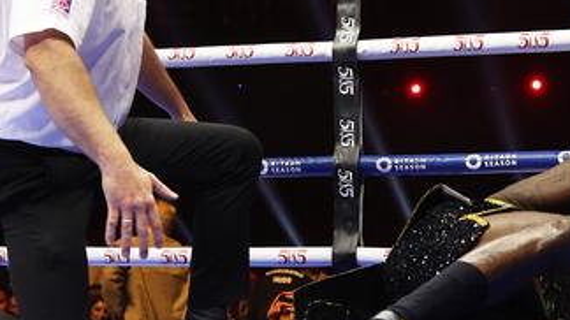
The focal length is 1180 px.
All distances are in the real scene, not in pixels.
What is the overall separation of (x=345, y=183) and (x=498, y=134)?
735cm

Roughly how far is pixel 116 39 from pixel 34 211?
1.23ft

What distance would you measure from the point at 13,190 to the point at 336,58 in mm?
973

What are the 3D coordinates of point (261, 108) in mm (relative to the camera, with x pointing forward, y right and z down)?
(10327, -204, -450)

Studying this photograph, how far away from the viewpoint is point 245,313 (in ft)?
20.8

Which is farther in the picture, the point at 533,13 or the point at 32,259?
the point at 533,13

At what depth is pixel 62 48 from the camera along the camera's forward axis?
2085 mm

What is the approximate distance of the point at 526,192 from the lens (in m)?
2.23

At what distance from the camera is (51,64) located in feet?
6.76

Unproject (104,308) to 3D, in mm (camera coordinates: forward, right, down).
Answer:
(5756, -863, 714)

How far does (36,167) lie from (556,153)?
1193 mm

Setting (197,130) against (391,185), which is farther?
(391,185)

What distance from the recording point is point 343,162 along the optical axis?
2.85 m

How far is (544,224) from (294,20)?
808 centimetres

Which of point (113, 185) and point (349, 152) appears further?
point (349, 152)

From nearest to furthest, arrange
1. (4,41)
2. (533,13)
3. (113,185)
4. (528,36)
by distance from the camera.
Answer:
(113,185), (4,41), (528,36), (533,13)

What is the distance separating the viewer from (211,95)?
10321 millimetres

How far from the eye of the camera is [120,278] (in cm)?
540

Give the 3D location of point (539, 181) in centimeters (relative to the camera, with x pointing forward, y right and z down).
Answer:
(224, 49, 4)

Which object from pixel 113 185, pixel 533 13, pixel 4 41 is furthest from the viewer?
pixel 533 13

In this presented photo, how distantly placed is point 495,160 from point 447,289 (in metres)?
0.92

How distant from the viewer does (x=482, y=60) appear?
998 centimetres

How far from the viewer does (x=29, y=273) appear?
2146 mm
